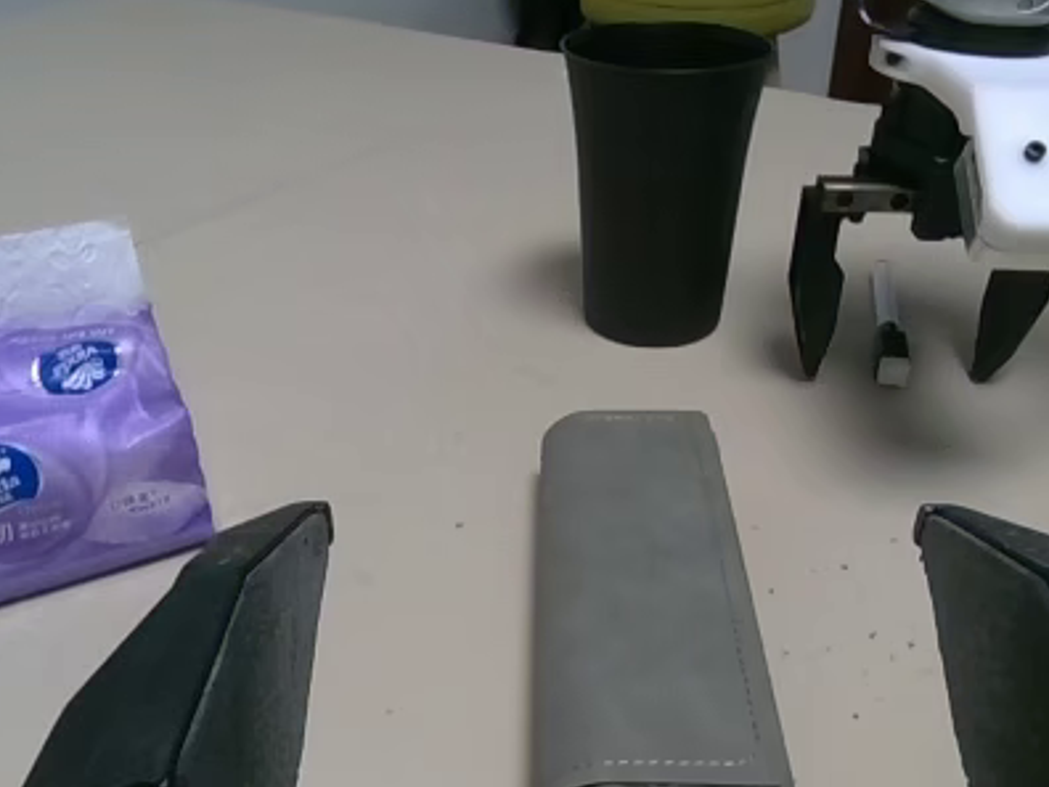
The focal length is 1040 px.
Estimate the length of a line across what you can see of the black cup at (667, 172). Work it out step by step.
Actual size: about 13.3 cm
Edges: (667, 25), (667, 345)
Size in the image = 345 - 25 = 320 px
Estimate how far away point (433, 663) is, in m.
0.291
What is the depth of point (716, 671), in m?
0.251
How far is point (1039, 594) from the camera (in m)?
0.098
